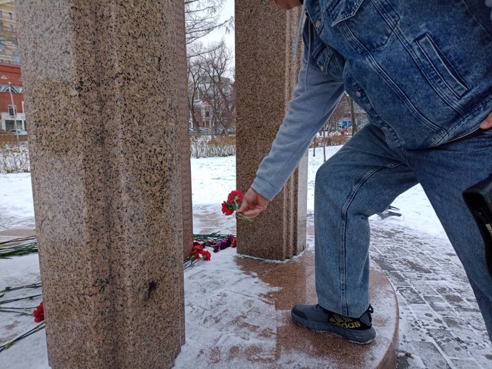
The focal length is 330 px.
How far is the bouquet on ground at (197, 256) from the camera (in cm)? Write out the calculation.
Edges: (193, 242), (193, 266)
True size ≈ 21.3 cm
Apparent size = 266 - 242 = 24 px
Distance = focal length × true size / apparent size = 330 × 21.3 / 24 = 292.9 cm
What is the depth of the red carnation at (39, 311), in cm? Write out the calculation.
Edges: (41, 302), (42, 321)
True size ≈ 11.5 cm
Apparent size = √((42 - 41)² + (321 - 302)²) = 19 px
Distance = focal length × true size / apparent size = 330 × 11.5 / 19 = 199.7 cm
